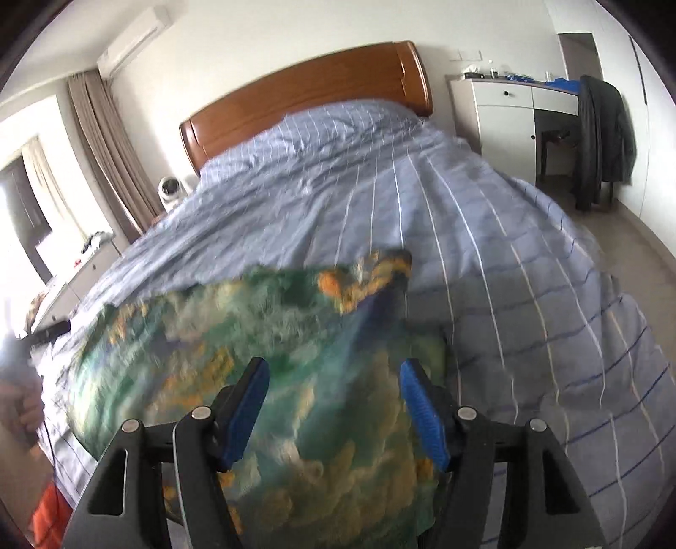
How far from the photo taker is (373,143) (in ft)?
2.899

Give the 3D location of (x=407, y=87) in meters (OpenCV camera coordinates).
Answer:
(0.458, -1.259, 1.171)

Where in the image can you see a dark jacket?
(604, 139)

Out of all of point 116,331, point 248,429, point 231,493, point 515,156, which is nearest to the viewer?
point 248,429

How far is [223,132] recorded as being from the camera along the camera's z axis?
1.477 m

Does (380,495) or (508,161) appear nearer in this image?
(380,495)

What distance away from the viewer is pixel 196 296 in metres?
0.269

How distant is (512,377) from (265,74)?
1.992m

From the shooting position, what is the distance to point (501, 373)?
0.537 ft

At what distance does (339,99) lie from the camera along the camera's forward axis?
1.284m

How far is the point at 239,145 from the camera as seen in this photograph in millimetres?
1404

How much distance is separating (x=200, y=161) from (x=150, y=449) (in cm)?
212.8

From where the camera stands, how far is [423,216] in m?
0.350

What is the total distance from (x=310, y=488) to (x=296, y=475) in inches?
0.43

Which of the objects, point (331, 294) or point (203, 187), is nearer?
point (331, 294)

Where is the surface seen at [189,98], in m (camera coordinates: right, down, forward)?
(-1.125, -1.523, 1.369)

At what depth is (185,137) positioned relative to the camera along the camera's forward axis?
1511 millimetres

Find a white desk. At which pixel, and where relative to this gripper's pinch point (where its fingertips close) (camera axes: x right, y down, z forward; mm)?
(507, 113), offset (940, -1004, 779)

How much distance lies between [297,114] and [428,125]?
2.535ft
